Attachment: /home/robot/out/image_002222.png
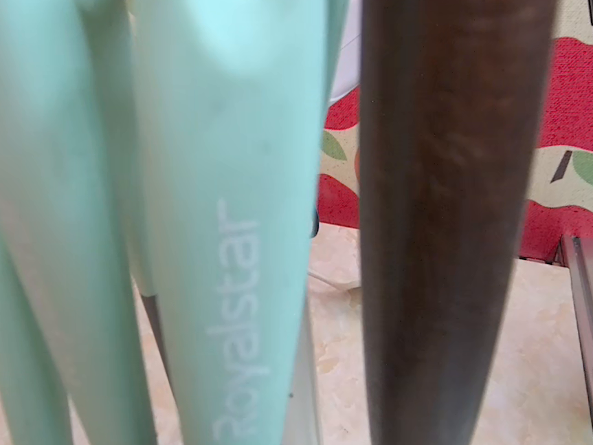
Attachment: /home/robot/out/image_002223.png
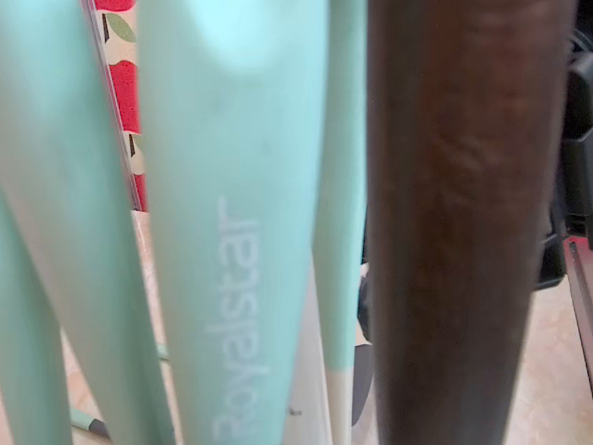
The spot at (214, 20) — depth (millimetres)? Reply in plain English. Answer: Depth: 47 mm.
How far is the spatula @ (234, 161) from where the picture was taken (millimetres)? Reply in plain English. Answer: Around 51 mm.
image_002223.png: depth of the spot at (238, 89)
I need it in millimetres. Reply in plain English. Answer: Approximately 49 mm.
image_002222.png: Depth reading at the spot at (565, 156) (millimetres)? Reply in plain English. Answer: The spot at (565, 156) sits about 640 mm away.
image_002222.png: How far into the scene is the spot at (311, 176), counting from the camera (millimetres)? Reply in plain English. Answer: 61 mm from the camera.
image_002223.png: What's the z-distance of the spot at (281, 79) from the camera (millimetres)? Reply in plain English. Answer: About 51 mm.
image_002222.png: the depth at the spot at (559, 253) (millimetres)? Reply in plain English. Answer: I'd estimate 690 mm.
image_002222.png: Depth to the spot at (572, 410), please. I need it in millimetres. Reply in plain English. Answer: Its depth is about 473 mm.
